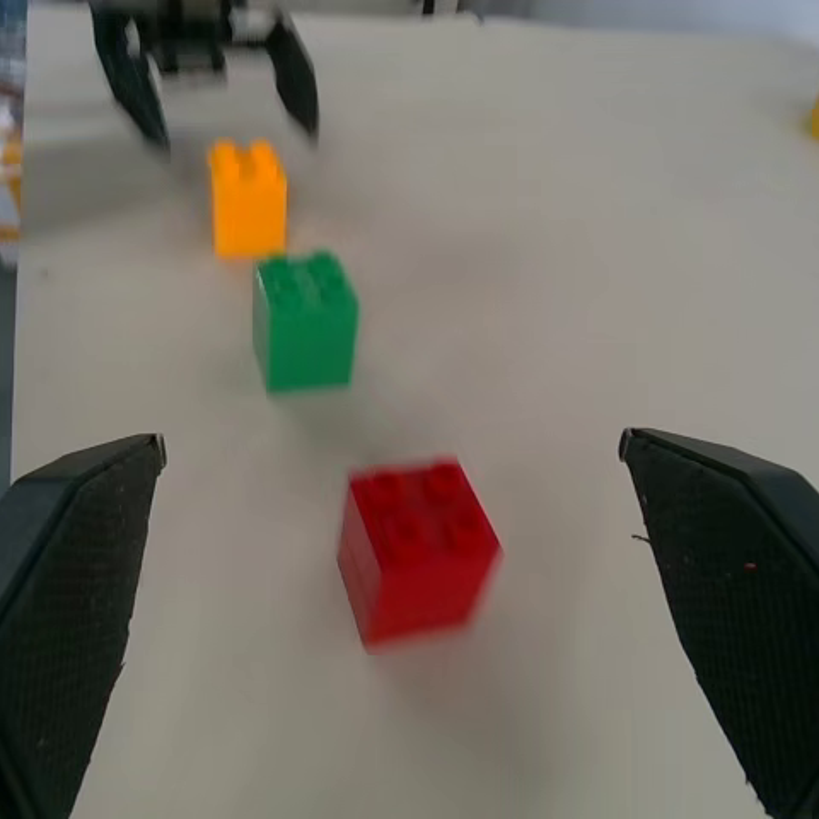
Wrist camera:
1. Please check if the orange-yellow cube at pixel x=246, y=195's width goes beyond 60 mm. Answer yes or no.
No
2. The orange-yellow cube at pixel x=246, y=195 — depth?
28.3 cm
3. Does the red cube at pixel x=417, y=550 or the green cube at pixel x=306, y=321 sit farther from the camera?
The green cube
